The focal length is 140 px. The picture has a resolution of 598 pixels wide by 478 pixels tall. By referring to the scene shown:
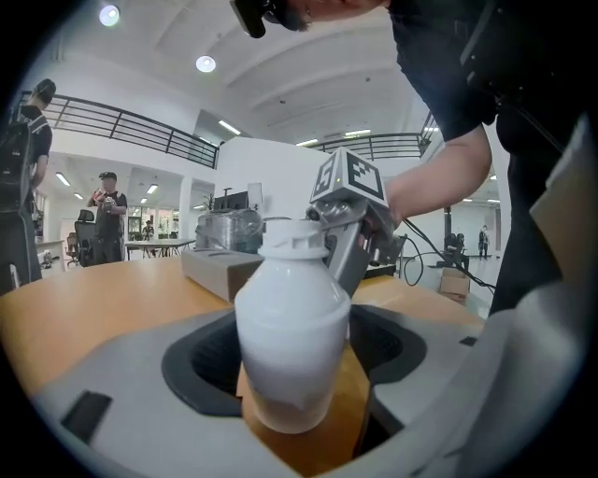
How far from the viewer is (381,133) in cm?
432.7

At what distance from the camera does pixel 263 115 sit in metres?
6.18

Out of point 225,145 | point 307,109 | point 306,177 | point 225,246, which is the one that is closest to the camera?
point 225,246

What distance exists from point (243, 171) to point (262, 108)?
4.60 metres

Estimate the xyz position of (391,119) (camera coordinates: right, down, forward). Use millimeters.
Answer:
(5167, -6437, 5634)

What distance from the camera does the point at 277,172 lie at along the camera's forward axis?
12.178ft

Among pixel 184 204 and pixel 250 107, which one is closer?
pixel 184 204

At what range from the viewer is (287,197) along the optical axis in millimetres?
3629

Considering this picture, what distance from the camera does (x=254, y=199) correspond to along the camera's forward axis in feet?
11.60

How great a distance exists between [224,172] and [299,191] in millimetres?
3370

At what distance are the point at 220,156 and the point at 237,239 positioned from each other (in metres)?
5.26

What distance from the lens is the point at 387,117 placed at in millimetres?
5511

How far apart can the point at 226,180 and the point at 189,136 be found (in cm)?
230.9

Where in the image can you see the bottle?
(291, 337)

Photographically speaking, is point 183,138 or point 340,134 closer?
point 183,138

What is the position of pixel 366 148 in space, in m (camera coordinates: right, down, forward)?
(2.633, -3.327, 4.585)

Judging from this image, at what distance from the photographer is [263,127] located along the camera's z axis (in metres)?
6.76

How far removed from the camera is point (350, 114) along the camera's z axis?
5941mm
